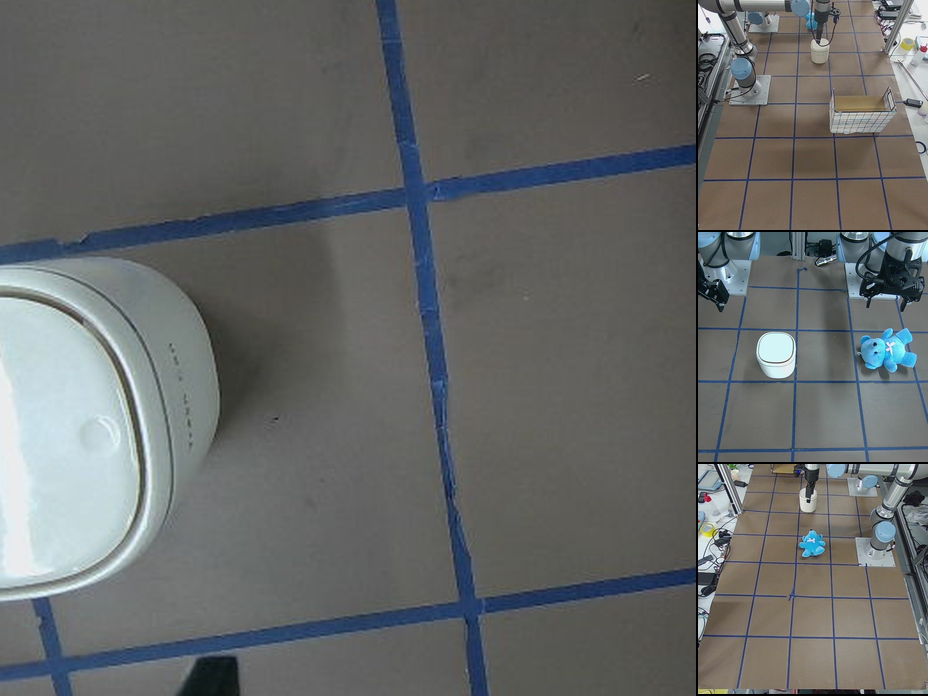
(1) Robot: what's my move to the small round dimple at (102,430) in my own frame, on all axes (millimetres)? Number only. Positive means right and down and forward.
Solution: (-135, -22, 155)
